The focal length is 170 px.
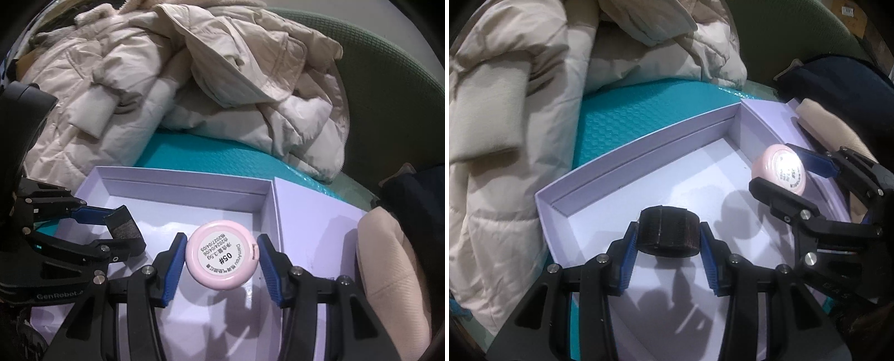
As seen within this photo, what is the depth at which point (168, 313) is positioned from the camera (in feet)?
0.423

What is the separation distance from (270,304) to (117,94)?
0.884 ft

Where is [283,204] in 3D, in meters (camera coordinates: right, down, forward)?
(0.058, 0.012, 0.153)

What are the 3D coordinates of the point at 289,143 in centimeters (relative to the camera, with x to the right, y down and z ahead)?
(10.0, -7.0, 22.7)

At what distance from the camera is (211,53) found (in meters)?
0.147

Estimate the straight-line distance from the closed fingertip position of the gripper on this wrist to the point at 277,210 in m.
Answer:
0.057

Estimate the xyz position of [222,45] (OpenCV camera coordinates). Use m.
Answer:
(0.001, -0.200, 0.170)

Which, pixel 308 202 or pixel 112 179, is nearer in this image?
pixel 308 202

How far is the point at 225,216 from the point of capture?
0.682 ft

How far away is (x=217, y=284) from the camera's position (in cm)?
9.2

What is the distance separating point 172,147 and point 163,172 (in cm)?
8.3

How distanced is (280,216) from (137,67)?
0.234m

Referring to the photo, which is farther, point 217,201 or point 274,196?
point 217,201

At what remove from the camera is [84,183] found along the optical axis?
162 millimetres

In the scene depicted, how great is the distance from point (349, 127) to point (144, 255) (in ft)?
1.341

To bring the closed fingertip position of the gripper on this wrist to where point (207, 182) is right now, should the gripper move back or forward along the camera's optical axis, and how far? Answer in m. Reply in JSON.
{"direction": "forward", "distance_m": 0.056}

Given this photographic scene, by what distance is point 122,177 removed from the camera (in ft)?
0.626

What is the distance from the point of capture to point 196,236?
111 millimetres

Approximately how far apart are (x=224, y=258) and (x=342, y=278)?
0.071 metres

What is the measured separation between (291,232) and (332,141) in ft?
0.736

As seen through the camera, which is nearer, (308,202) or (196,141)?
(308,202)

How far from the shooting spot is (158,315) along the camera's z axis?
0.127 meters

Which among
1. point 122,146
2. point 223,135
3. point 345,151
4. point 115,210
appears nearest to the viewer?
point 115,210

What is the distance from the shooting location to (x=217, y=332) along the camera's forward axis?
12.0 cm

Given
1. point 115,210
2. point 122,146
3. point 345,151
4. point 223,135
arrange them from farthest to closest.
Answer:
point 345,151
point 223,135
point 122,146
point 115,210

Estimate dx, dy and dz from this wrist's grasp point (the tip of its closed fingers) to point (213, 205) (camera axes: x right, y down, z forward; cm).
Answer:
(-1.1, -1.8, 8.2)

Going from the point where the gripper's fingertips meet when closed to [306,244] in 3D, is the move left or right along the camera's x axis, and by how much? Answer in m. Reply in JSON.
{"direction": "right", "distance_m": 0.071}
